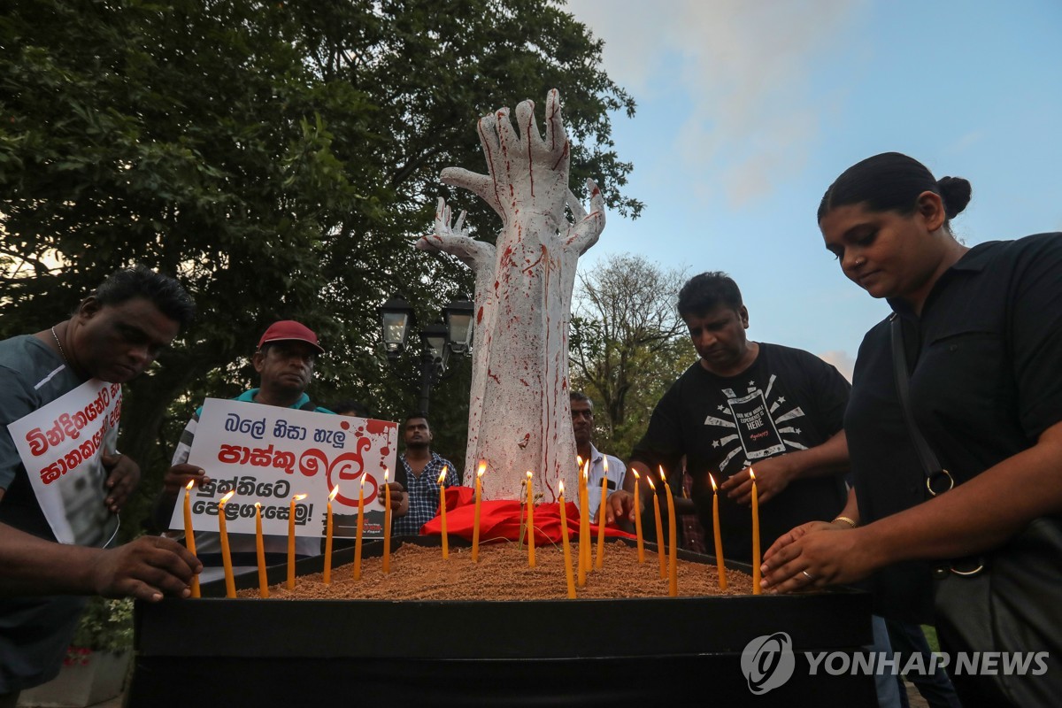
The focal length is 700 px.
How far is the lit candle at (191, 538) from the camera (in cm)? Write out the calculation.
Endpoints: (188, 483), (194, 597)
Actual size ≈ 26.7 cm
Size in the image = √((194 − 188)² + (597 − 483)²) = 114 px
Depth = focal length × actual size / size in the image = 700 × 26.7 / 114 = 163.9 cm
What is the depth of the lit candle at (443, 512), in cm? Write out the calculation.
Endpoints: (442, 468), (444, 559)
Actual size ≈ 30.8 cm
Size in the image = √((444 − 442)² + (559 − 468)²) = 91 px
Depth = focal length × actual size / size in the image = 700 × 30.8 / 91 = 236.9 cm
